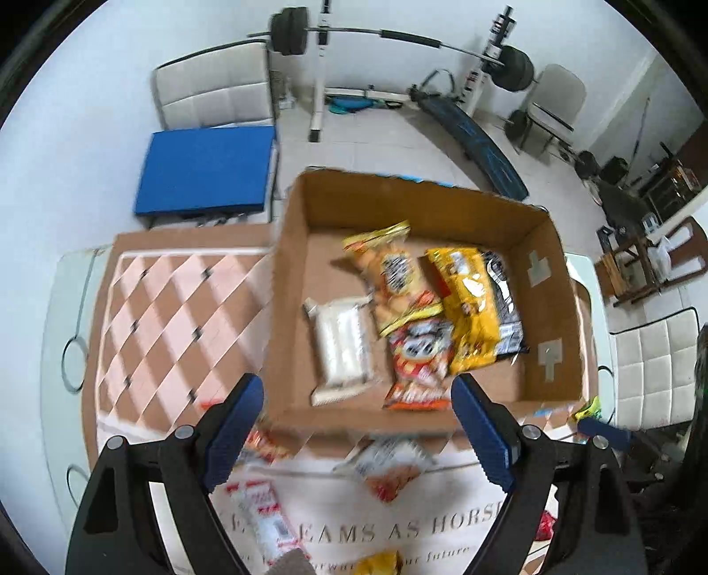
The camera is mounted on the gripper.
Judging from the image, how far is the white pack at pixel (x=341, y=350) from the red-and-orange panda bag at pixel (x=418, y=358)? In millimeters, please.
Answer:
90 mm
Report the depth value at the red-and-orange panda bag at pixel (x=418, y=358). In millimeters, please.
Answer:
303 mm
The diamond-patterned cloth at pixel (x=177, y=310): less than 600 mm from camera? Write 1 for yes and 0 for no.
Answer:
1
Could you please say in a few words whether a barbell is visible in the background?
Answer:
Yes, on a rack
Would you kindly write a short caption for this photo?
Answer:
Robot arms beside a box of snacks
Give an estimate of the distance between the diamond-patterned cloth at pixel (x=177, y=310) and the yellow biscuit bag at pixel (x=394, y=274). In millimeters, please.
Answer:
309 mm
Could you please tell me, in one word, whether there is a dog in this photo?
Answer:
No
